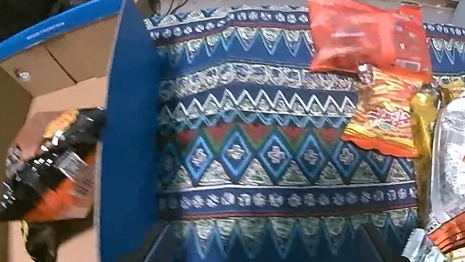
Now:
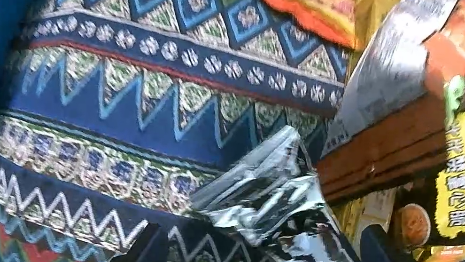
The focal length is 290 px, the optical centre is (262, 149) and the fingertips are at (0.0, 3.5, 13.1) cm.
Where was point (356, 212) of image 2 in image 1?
[449, 258]
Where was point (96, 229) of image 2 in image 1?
out of view
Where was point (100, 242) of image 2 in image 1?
out of view
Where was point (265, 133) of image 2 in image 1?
[382, 231]
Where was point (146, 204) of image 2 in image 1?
out of view
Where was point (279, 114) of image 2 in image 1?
[386, 216]
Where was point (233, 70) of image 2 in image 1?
[351, 199]
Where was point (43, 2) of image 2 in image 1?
[173, 176]
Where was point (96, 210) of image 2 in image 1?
out of view
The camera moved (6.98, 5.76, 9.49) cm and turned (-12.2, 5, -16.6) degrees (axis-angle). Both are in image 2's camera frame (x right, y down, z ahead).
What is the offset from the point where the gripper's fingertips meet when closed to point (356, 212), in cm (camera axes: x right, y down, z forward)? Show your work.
In image 1: (449, 258)
Lens distortion: too large to triangulate
Depth by eye ≈ 13.9 cm
Right of the camera ≈ 4.8 cm
Down from the camera ≈ 3.2 cm
From the fingertips = (right, down, depth) - fingertips = (4.8, 3.2, 13.9) - (0.0, 3.5, 13.1) = (4.8, -0.3, 0.8) cm
Between the fingers? maybe
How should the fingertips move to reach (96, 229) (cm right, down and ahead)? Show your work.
In image 1: out of view, so can't triangulate
Depth by eye ≈ 13.8 cm
Right of the camera ≈ -9.3 cm
Down from the camera ≈ 4.5 cm
From the fingertips = (right, down, depth) - fingertips = (-9.3, 4.5, 13.8) - (0.0, 3.5, 13.1) = (-9.3, 1.0, 0.7) cm
Between the fingers? no
